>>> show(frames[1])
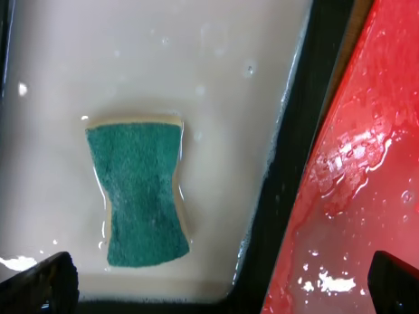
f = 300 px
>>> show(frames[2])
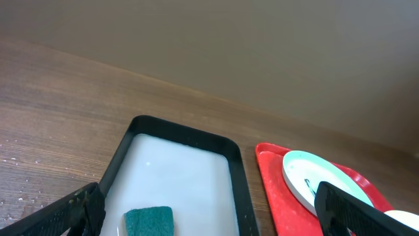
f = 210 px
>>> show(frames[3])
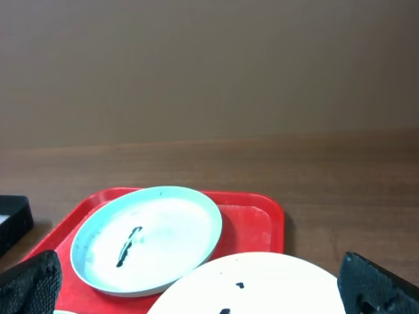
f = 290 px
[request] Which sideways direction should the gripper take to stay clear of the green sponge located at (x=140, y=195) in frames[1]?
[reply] Right.
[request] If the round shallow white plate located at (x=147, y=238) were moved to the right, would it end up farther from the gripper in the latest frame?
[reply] No.
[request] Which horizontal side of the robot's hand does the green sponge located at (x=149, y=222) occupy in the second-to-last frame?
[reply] Left.
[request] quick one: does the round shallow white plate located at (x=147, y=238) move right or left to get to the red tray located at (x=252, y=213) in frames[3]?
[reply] Right.
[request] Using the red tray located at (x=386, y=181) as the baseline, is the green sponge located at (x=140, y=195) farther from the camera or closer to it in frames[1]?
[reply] Closer.
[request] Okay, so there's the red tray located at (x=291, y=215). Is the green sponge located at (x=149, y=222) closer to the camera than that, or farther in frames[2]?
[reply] Closer.
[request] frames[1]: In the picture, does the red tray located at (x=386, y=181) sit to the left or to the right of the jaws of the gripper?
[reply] Right.
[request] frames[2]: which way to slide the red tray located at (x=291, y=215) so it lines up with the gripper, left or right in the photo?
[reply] Left.
